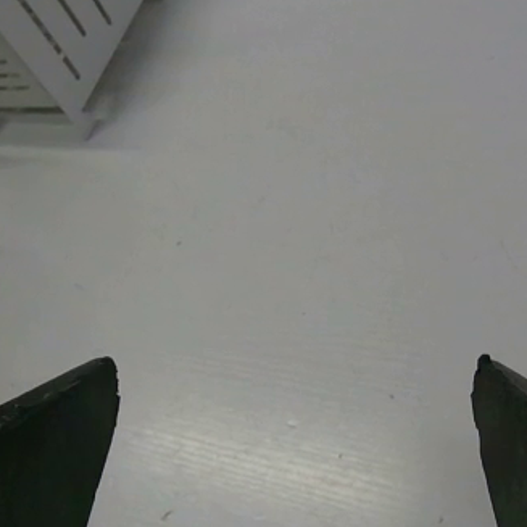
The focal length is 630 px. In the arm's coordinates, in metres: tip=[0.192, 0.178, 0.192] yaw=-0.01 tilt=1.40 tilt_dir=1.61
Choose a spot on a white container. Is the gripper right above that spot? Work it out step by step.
White container: at (13, 15)
Going straight down, the gripper lands at: (411, 521)
Error right in the image ≈ -0.230 m
Error up in the image ≈ 0.320 m
Image right, in the arm's axes = (cos(yaw), sin(yaw)) = (cos(-0.01), sin(-0.01)) = (1.000, -0.010)
Image up, in the arm's axes = (-sin(yaw), cos(yaw)) = (0.010, 1.000)
Move = error right × image right + error up × image up = -0.230 × (1.000, -0.010) + 0.320 × (0.010, 1.000) = (-0.227, 0.322) m
Goal = tip + move = (0.192, 0.178) + (-0.227, 0.322) = (-0.035, 0.500) m
Length of the move = √((-0.227)² + 0.322²) = 0.394 m
Lined up (within 0.02 m)? 0.394 ≥ 0.02, so no
